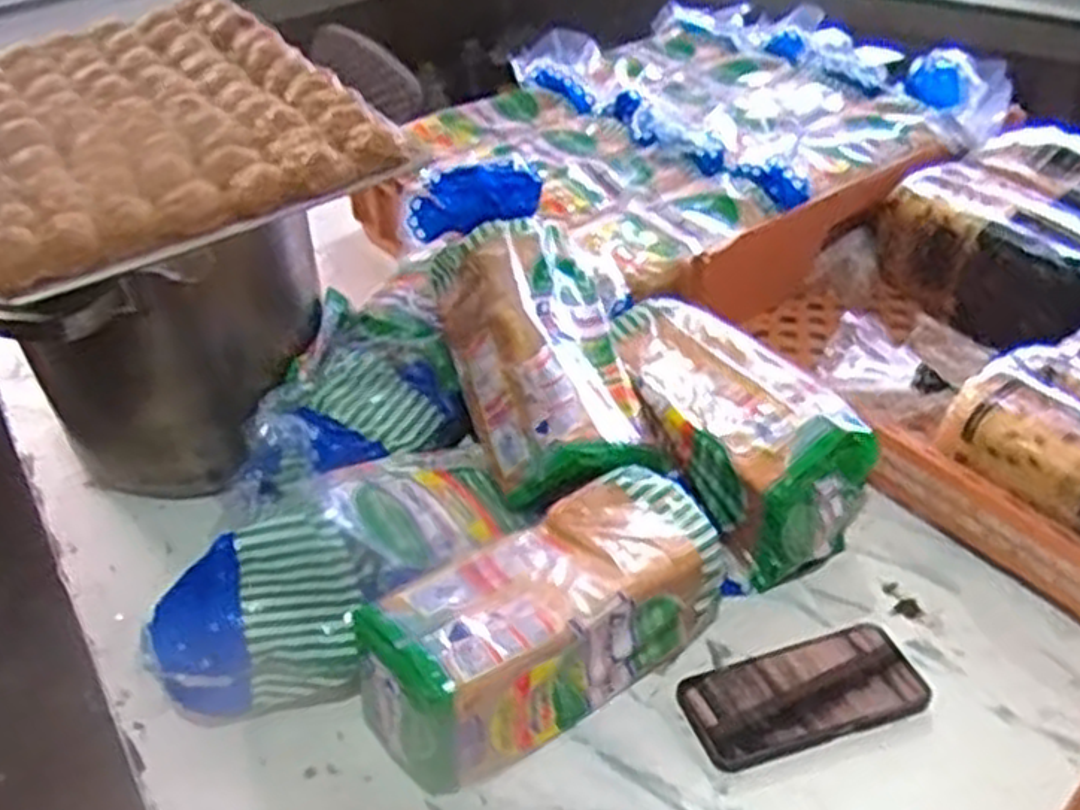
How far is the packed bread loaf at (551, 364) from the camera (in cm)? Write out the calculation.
Edges: (495, 223), (581, 486)
Actual size ≈ 23.7 cm
Apparent size = √((581 - 495)² + (486 - 223)²) = 277 px
Focal length ≈ 1010 px
Depth = focal length · actual size / apparent size = 1010 · 23.7 / 277 = 86.4 cm
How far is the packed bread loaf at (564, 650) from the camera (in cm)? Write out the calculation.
Edges: (366, 723), (717, 530)
Actual size ≈ 29.3 cm
Apparent size = √((717 - 366)² + (723 - 530)²) = 401 px
Depth = focal length · actual size / apparent size = 1010 · 29.3 / 401 = 73.8 cm
